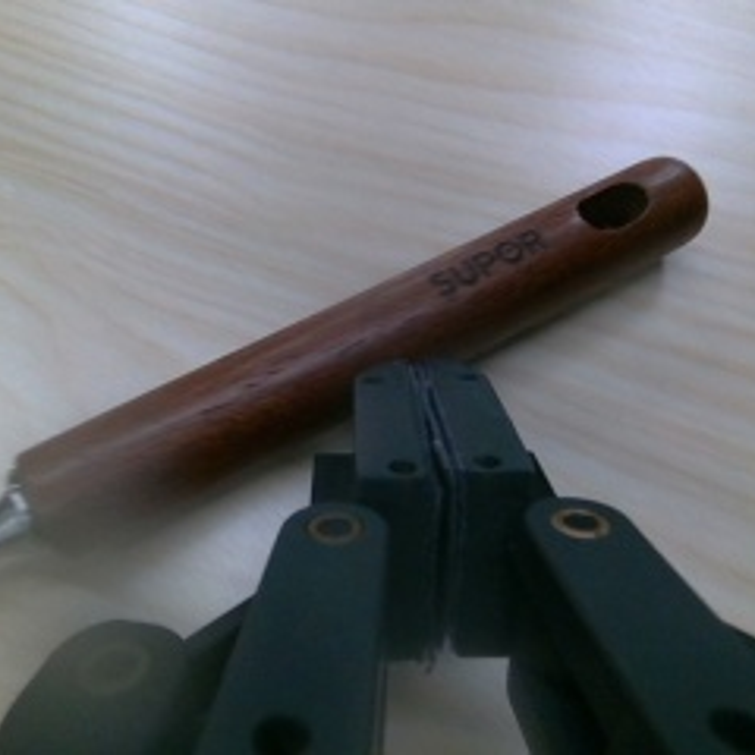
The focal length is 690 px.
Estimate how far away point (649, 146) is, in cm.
14.8
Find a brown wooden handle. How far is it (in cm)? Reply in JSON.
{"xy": [168, 441], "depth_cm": 8.7}
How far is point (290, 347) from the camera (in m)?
0.093
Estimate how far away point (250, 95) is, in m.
0.150
